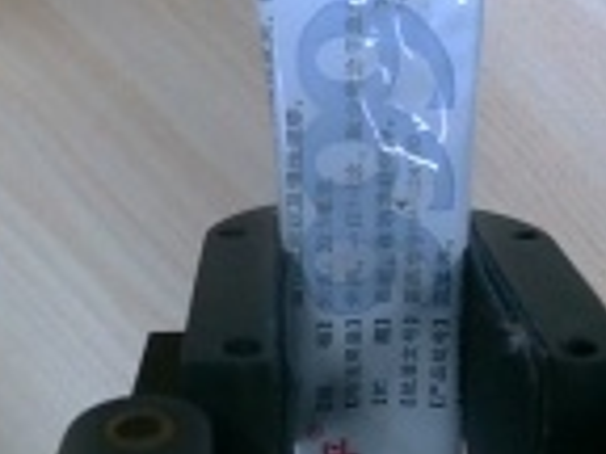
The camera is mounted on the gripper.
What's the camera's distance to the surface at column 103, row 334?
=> Maybe 9in.
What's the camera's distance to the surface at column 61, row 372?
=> Maybe 9in.
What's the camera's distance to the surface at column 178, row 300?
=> Maybe 9in.
